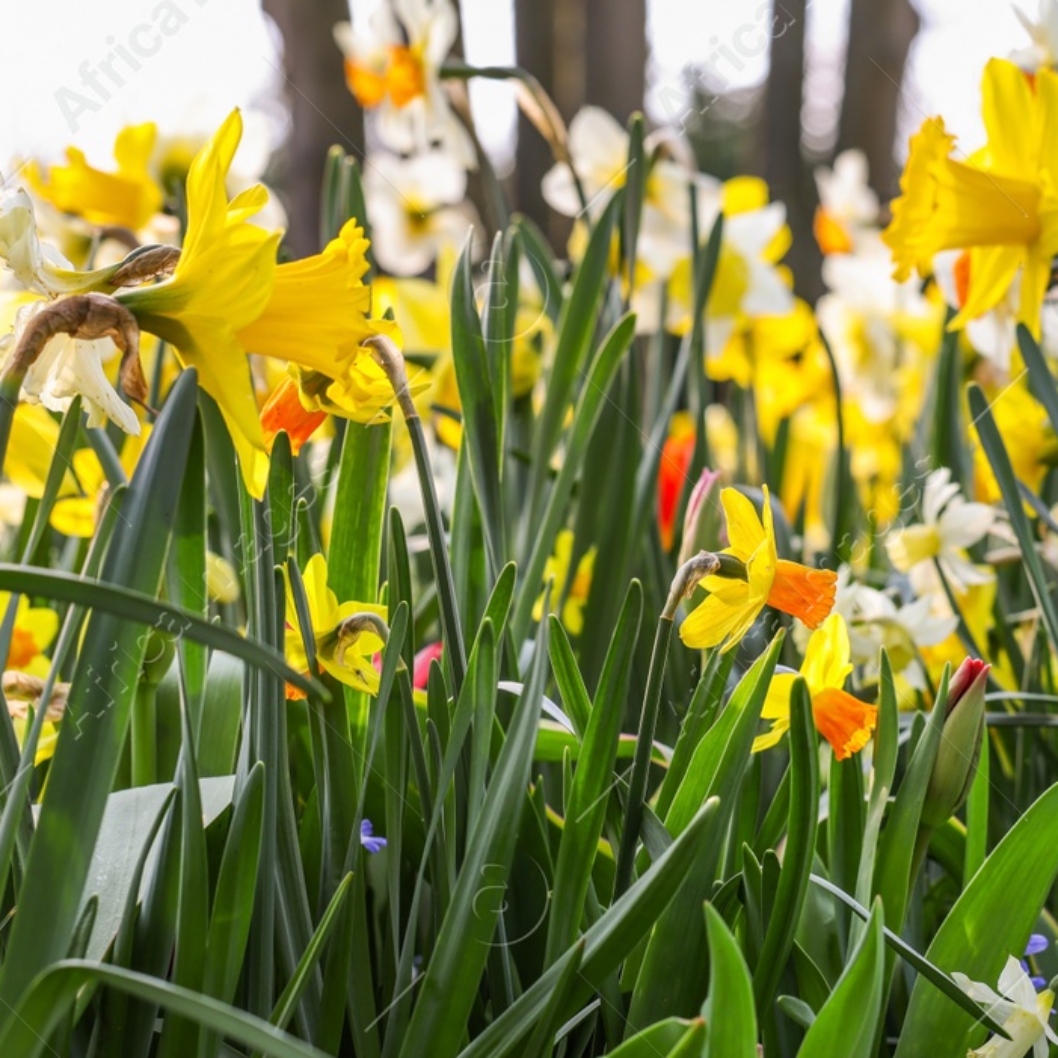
Operator: Need the flower bud at (957,741)'s length.
Robot: 45 millimetres
Operator: Estimate how far the green leaf at (992,931) lies from the flower bud at (957,741) in the physical scene.
Robot: 51 millimetres
Operator: Depth reading at the green leaf at (992,931)?
Robot: 478 millimetres
Operator: Looking at this photo, what's the depth of the flower bud at (957,741)?
Robot: 498 millimetres
